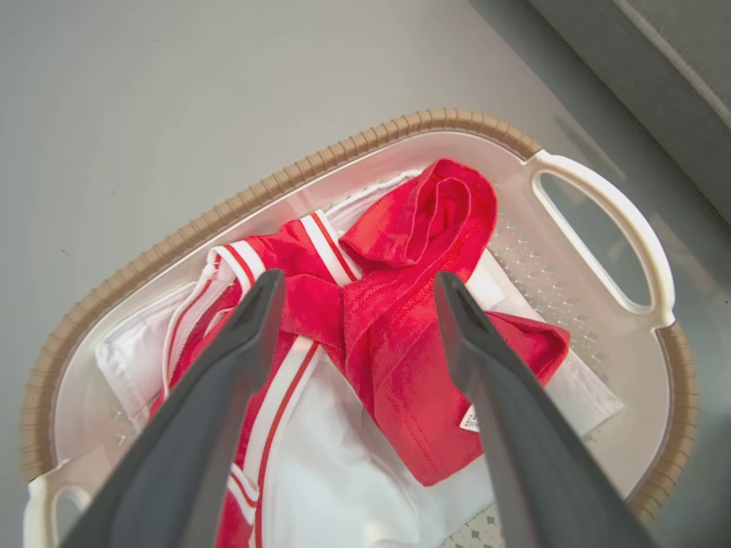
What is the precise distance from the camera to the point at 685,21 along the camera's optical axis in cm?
27.0

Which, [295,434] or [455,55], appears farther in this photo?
[455,55]

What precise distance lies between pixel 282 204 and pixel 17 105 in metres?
0.32

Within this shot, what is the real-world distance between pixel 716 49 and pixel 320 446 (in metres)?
0.40

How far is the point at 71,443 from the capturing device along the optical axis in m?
0.16

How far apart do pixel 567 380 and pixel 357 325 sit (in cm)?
15.3

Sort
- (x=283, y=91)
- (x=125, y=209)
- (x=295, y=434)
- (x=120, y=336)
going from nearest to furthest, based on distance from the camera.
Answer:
(x=120, y=336), (x=295, y=434), (x=125, y=209), (x=283, y=91)

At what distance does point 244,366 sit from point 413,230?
0.451ft

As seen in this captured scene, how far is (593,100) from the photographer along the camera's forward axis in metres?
0.42

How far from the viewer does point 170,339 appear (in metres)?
0.20

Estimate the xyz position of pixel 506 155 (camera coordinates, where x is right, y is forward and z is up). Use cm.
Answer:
(8.2, 21.4, 6.9)

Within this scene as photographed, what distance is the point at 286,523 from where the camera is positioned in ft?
0.68

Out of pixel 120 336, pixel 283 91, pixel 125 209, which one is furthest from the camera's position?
pixel 283 91

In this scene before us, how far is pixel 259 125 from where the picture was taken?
0.35 metres

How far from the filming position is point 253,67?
356 millimetres

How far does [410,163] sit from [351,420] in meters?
0.16

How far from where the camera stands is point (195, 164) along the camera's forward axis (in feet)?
1.08

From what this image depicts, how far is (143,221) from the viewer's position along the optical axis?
0.31m

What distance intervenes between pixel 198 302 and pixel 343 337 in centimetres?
8.1

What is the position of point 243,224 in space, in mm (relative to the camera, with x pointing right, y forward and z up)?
(-65, 195, 27)

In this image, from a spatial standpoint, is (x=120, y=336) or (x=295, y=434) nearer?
(x=120, y=336)

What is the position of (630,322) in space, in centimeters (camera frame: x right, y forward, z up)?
(14.9, 21.1, -2.7)

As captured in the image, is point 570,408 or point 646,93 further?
point 646,93
